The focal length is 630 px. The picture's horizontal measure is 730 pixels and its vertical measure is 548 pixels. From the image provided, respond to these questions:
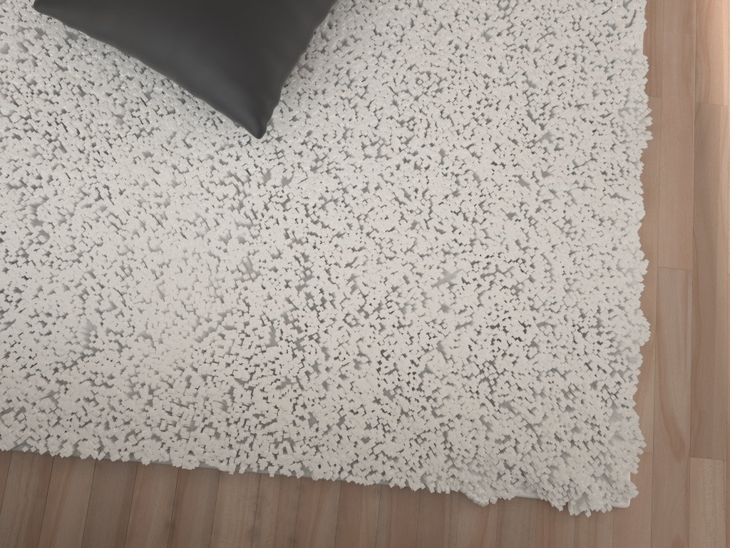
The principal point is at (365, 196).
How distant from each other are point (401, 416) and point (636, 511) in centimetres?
56

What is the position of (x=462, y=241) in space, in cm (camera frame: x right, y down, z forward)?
(22, 10, 141)

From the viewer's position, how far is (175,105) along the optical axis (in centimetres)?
141

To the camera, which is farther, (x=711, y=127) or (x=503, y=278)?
(x=711, y=127)

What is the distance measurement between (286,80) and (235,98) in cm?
18

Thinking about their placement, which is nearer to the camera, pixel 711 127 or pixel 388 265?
pixel 388 265

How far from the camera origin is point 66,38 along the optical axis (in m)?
1.42

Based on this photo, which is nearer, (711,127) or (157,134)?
(157,134)

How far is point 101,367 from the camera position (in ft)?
4.27

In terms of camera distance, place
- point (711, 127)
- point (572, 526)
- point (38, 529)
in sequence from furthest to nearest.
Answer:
point (711, 127) → point (572, 526) → point (38, 529)

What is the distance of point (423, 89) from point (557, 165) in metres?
0.36

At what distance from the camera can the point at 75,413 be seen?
1295 millimetres

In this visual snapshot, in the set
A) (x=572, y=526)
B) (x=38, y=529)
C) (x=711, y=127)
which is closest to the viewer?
(x=38, y=529)

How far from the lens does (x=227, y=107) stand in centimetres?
130

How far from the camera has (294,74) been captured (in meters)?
1.44

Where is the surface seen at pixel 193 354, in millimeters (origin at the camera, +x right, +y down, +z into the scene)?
(-362, 333, 1325)

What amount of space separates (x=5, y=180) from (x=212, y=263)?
48 centimetres

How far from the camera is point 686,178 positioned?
1510mm

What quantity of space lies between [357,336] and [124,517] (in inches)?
23.7

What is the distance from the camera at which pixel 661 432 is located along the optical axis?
4.61 feet

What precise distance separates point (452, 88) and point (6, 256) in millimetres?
1050

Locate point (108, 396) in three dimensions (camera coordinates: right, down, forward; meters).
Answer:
(-0.53, 0.41, 1.30)

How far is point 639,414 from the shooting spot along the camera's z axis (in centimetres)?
141
